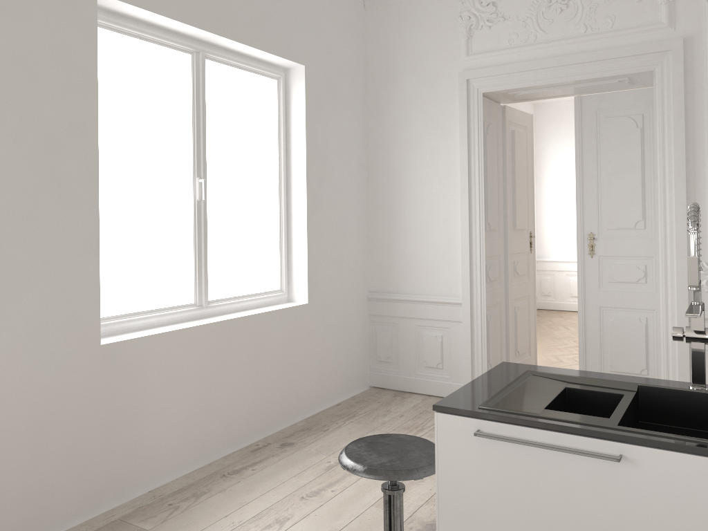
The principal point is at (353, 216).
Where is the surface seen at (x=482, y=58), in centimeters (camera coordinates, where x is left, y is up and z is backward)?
(-100, 123, -474)

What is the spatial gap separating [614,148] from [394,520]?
11.7ft

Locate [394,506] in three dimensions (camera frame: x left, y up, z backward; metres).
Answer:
(-0.15, -1.05, -2.21)

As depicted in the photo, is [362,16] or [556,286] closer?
[362,16]

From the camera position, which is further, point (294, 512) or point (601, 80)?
point (601, 80)

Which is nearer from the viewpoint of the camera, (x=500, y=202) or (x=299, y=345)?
(x=299, y=345)

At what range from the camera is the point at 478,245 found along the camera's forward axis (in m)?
4.75

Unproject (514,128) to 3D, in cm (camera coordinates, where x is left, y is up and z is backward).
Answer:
(-143, 78, -543)

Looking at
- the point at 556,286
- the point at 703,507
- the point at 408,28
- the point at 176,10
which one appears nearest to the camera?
the point at 703,507

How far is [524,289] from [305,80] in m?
2.71

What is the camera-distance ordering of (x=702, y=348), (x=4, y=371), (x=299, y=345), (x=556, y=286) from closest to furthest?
(x=702, y=348), (x=4, y=371), (x=299, y=345), (x=556, y=286)

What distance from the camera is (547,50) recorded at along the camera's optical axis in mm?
4489

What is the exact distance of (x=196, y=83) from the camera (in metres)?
3.87

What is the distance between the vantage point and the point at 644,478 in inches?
58.2

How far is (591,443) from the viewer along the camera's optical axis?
60.7 inches

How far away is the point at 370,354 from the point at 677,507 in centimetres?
392

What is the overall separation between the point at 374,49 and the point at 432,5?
0.61m

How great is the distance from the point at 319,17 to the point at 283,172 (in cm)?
124

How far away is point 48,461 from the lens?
9.25ft

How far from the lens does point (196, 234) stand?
152 inches

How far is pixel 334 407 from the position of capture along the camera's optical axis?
15.4 feet

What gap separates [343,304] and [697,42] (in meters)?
3.12

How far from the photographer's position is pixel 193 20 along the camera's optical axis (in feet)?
11.9
